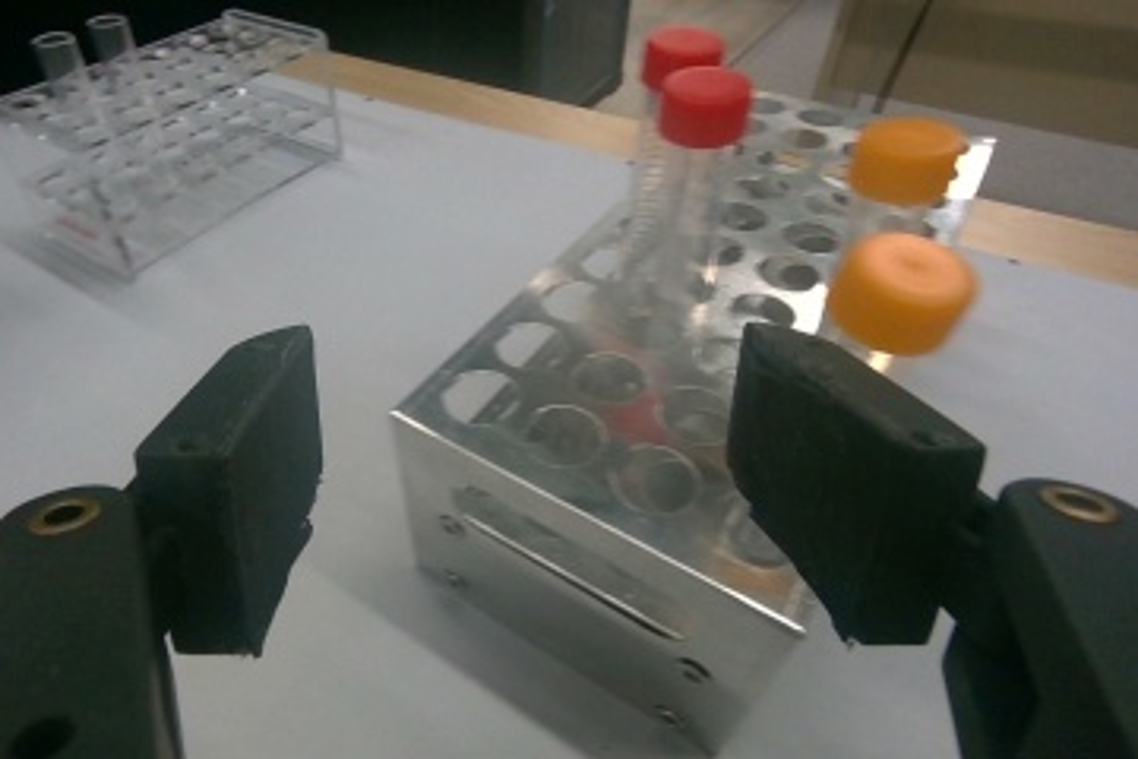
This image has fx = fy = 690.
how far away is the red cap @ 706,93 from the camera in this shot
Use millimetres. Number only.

155

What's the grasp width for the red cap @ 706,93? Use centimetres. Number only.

2.0

